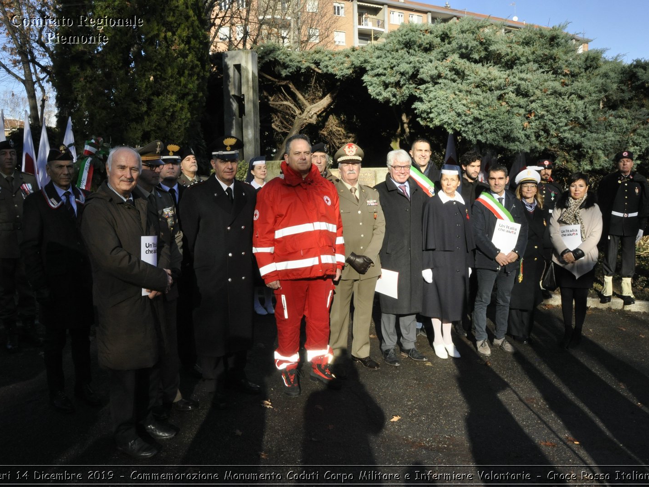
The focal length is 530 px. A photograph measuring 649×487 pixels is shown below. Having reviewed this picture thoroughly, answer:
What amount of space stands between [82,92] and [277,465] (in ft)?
31.6

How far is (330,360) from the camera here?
5.32 m

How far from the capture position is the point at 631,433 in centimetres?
412

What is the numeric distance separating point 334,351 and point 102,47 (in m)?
8.63

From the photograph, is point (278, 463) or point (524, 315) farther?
point (524, 315)

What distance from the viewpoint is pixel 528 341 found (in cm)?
652

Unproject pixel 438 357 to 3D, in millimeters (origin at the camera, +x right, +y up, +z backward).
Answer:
(1298, -1299, -6026)

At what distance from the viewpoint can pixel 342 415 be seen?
176 inches

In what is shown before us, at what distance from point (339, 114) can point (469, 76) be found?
5861 mm

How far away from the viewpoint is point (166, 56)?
37.0 ft

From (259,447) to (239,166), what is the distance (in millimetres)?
9608

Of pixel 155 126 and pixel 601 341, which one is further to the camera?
pixel 155 126

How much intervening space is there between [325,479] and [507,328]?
385 cm

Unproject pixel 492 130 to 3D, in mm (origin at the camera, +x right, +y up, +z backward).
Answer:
(3577, 2401, -11337)

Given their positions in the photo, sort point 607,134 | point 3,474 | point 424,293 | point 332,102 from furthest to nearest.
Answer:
1. point 332,102
2. point 607,134
3. point 424,293
4. point 3,474

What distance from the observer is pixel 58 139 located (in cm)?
1241

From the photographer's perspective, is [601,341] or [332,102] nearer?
[601,341]

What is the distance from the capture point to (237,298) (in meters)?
4.77

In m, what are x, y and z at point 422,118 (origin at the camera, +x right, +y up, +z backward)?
(2.29, 2.94, -12.43)

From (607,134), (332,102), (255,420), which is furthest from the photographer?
(332,102)

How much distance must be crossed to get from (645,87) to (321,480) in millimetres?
10900

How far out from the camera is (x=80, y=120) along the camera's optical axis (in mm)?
10930

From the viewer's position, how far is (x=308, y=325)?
500cm
